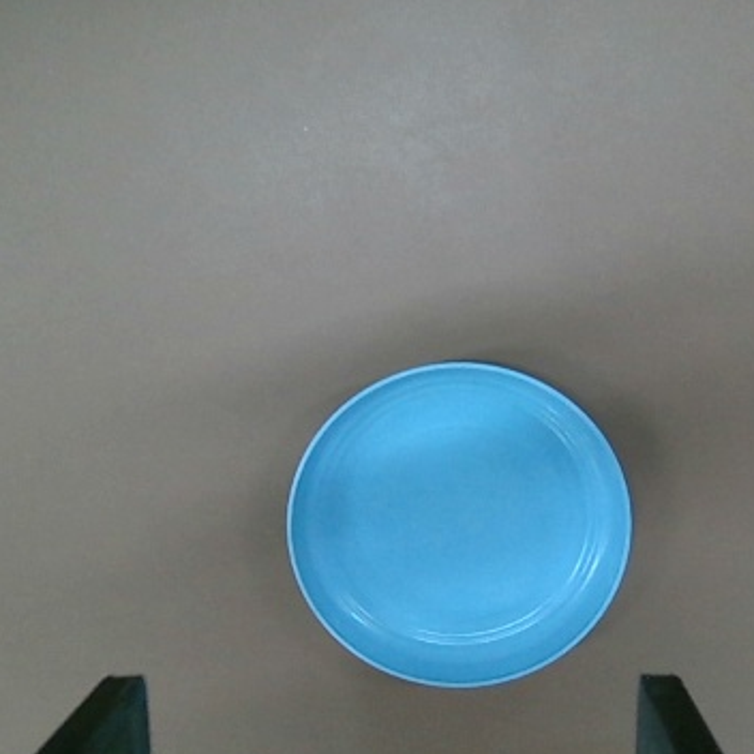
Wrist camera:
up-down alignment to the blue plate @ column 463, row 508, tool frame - down: 4.3 centimeters
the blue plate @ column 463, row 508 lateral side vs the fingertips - right
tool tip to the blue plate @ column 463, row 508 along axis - 32.8 centimeters
